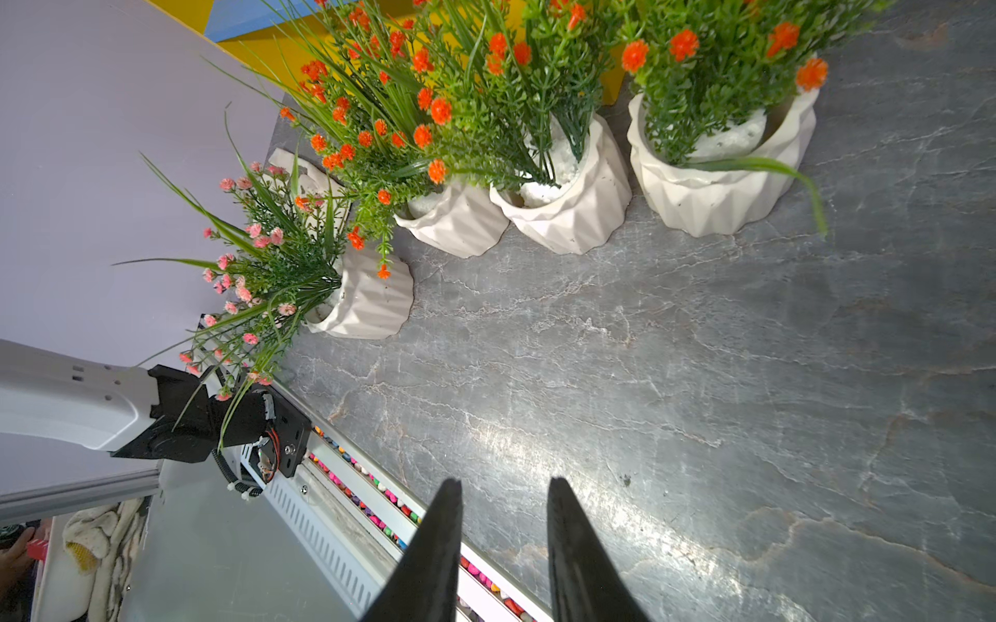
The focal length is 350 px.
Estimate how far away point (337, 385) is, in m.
0.418
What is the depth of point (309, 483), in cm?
41.8
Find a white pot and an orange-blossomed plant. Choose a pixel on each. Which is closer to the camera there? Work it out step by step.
White pot: at (572, 225), depth ≈ 23.2 cm
Orange-blossomed plant: at (506, 81), depth ≈ 15.5 cm
Compare the depths: 15.5 < 23.2
Closer to the camera: orange-blossomed plant
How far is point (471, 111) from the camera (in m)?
0.147
